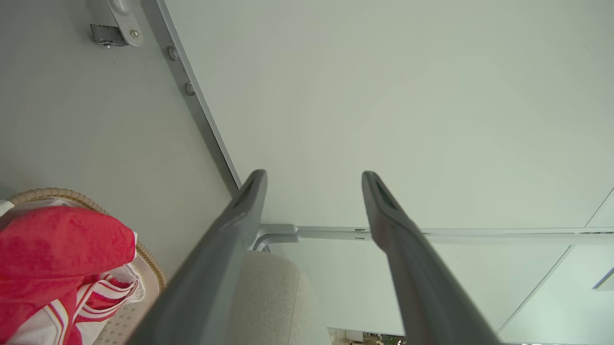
Along the camera's viewing axis, the spot at pixel x=423, y=171 is 678 millimeters out.
Looking through the camera, the spot at pixel x=287, y=262 is about 660 millimeters away.
Out of the spot at pixel x=192, y=57 and the spot at pixel x=465, y=306, the one further from the camera is the spot at pixel x=192, y=57.
In the real scene, the spot at pixel x=498, y=121 and the spot at pixel x=84, y=296 are separated by 863 millimeters, point to point.
Taking depth into account, the spot at pixel x=287, y=262 and the spot at pixel x=423, y=171 are 474 millimeters apart.
Relative to the camera, the spot at pixel x=419, y=304 sits at a depth of 56 millimeters.
In this image, the depth of the spot at pixel x=84, y=296 is roughly 311 millimeters.
The spot at pixel x=498, y=121 has a depth from the camera of 546 millimeters.
